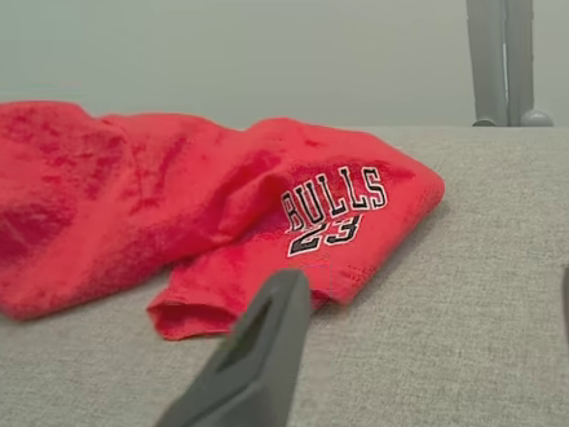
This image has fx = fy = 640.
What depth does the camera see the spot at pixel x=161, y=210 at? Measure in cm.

33

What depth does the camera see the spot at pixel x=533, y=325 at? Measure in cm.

24

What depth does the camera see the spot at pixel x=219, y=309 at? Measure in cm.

29

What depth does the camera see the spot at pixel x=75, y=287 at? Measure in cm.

33

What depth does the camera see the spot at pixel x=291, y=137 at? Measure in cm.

36

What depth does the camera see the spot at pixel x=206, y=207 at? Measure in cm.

33

